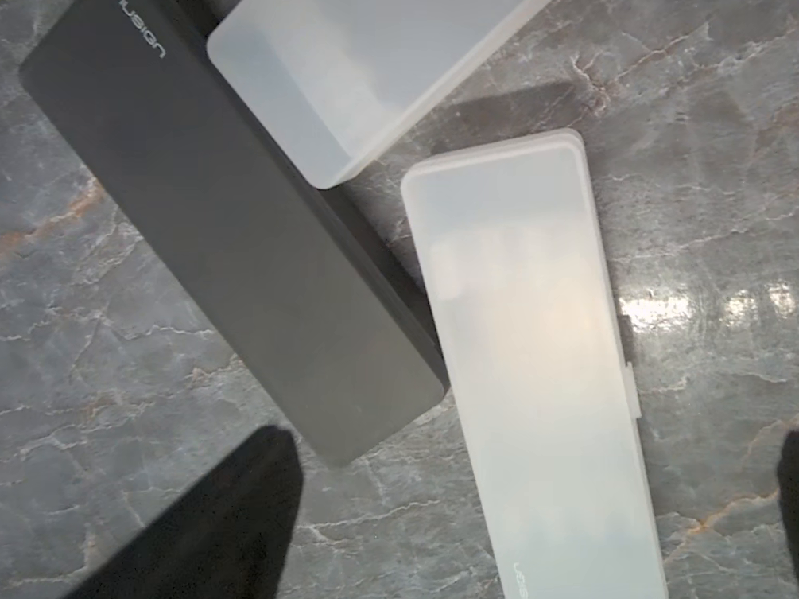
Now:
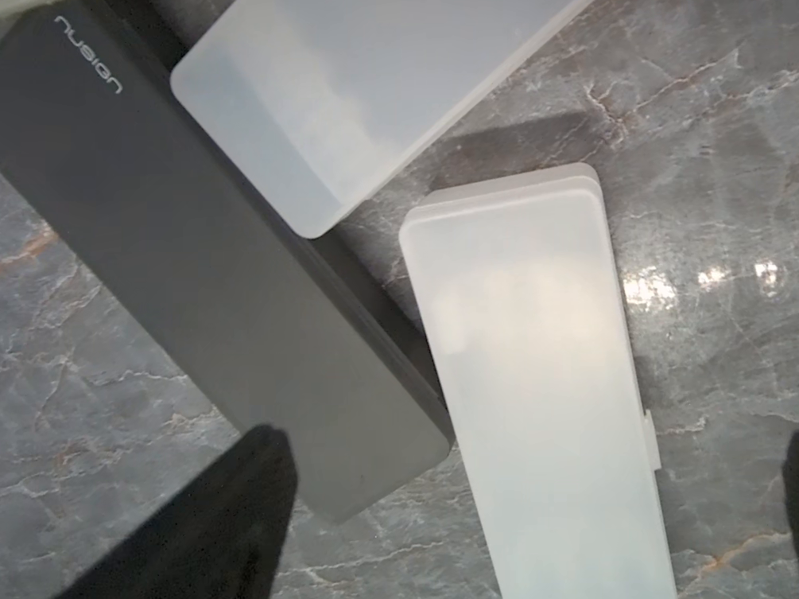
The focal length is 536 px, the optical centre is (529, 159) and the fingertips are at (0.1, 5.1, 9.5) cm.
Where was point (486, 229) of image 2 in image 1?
[479, 182]
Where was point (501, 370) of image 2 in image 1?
[493, 325]
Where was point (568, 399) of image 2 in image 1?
[556, 357]
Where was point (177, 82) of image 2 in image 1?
[211, 47]
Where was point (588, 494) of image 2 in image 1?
[576, 454]
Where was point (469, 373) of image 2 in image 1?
[464, 327]
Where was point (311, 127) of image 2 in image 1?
[326, 89]
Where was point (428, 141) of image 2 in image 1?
[430, 103]
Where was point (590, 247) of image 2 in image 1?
[574, 203]
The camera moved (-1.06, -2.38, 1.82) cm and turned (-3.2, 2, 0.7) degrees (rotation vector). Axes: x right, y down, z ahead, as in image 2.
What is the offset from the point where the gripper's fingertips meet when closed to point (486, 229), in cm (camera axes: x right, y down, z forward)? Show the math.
Match in image 1: (479, 182)
Lens distortion: small
Without the rotation = (479, 182) rotated by (3.2, -2, -0.7) degrees = (460, 153)
Parallax in y = 153 - 229 = -76 px
Pixels from centre = 153 - 159 = -6 px
Depth = (focal length * move down - pixels from centre * move ahead) / parallax = (536 * (-2.38) - (-6) * 1.82) / (-76) = (-1275.68 - (-10.92)) / (-76) = -1264.76 / (-76) = 16.6 cm
Right of the camera ≈ -1.4 cm
Down from the camera ≈ 2.0 cm
Offset = (right, down, depth) - fingertips = (-1.4, 2.0, 16.6) - (0.1, 5.1, 9.5) = (-1.5, -3.1, 7.1) cm
Would the fingertips close on that exact spot? no
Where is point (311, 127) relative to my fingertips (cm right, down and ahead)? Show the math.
Match in image 1: (326, 89)
Lens distortion: small
Without the rotation = (326, 89) rotated by (3.2, -2, -0.7) degrees = (301, 60)
Parallax in y = 60 - 127 = -67 px
Pixels from centre = 60 - 159 = -99 px
Depth = (focal length * move down - pixels from centre * move ahead) / parallax = (536 * (-2.38) - (-99) * 1.82) / (-67) = (-1275.68 - (-180.18)) / (-67) = -1095.5 / (-67) = 16.4 cm
Right of the camera = (x - centre x) * depth / focal length = (311 - 529) * 16.4 / 536 = -6.7 cm
Down from the camera = (y - centre y) * depth / focal length = (127 - 159) * 16.4 / 536 = -1.0 cm
Offset = (right, down, depth) - fingertips = (-6.7, -1.0, 16.4) - (0.1, 5.1, 9.5) = (-6.8, -6.1, 6.9) cm
Would the fingertips close on that exact spot? no
